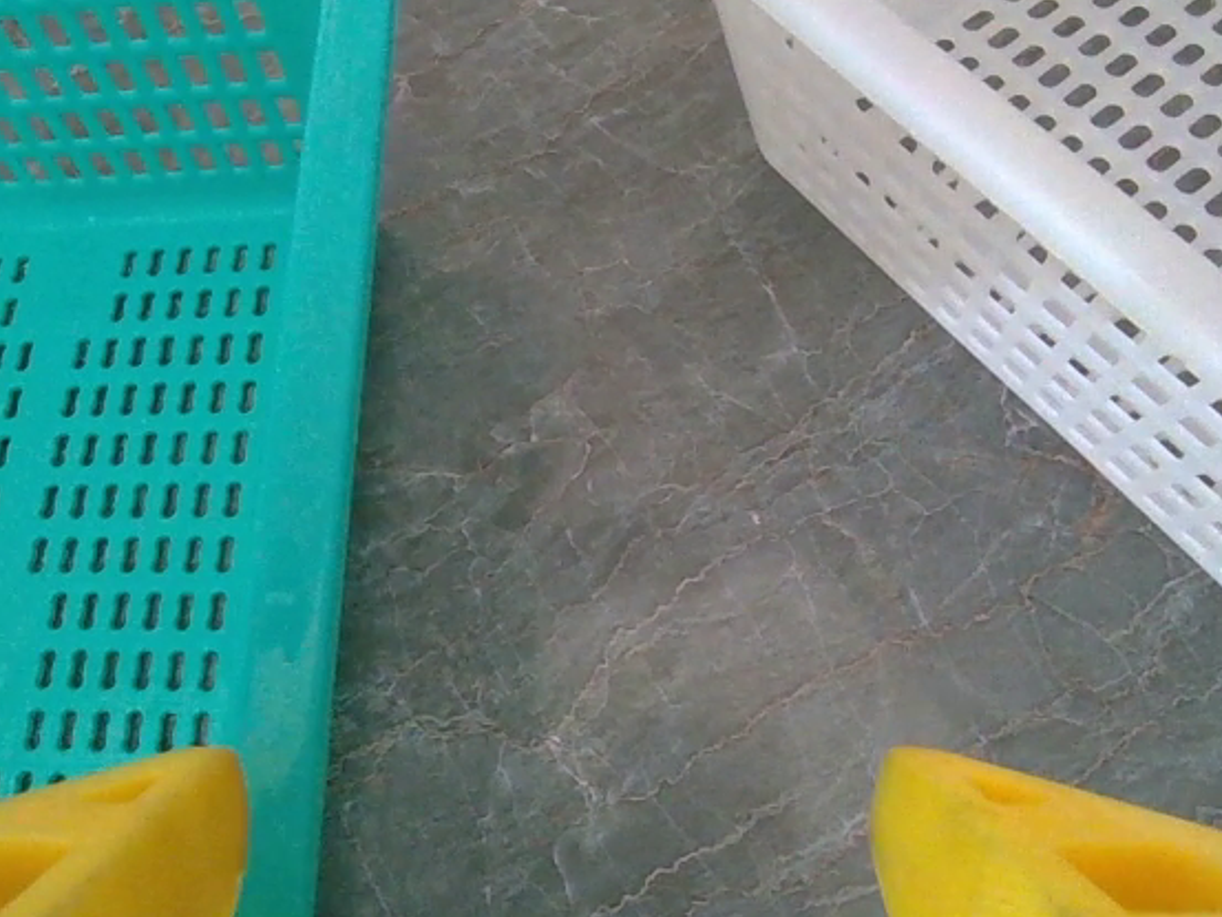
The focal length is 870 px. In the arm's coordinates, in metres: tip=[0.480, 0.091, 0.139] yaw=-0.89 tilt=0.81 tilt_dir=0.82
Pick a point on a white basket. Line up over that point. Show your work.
White basket: pixel (1017, 118)
Where the gripper would land: (631, 783)
Error right in the picture ≈ 0.068 m
Error up in the picture ≈ 0.094 m
Picture right, in the arm's axes = (cos(yaw), sin(yaw)) = (cos(-0.89), sin(-0.89)) = (0.629, -0.777)
Picture up, in the arm's axes = (-sin(yaw), cos(yaw)) = (0.777, 0.629)
Move = error right × picture right + error up × picture up = 0.068 × (0.629, -0.777) + 0.094 × (0.777, 0.629) = (0.116, 0.006) m
New position = tip + move = (0.480, 0.091) + (0.116, 0.006) = (0.596, 0.097) m
Length of the move = √(0.116² + 0.006²) = 0.116 m
Lined up already (within 0.02 m)? 0.116 ≥ 0.02, so no
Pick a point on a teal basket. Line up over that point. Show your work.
Teal basket: pixel (113, 144)
Where the gripper would land: (631, 783)
Error right in the picture ≈ -0.143 m
Error up in the picture ≈ 0.173 m
Picture right, in the arm's axes = (cos(yaw), sin(yaw)) = (cos(-0.89), sin(-0.89)) = (0.629, -0.777)
Picture up, in the arm's axes = (-sin(yaw), cos(yaw)) = (0.777, 0.629)
Move = error right × picture right + error up × picture up = -0.143 × (0.629, -0.777) + 0.173 × (0.777, 0.629) = (0.044, 0.220) m
New position = tip + move = (0.480, 0.091) + (0.044, 0.220) = (0.524, 0.311) m
Length of the move = √(0.044² + 0.220²) = 0.224 m
Lined up already (within 0.02 m)? 0.224 ≥ 0.02, so no
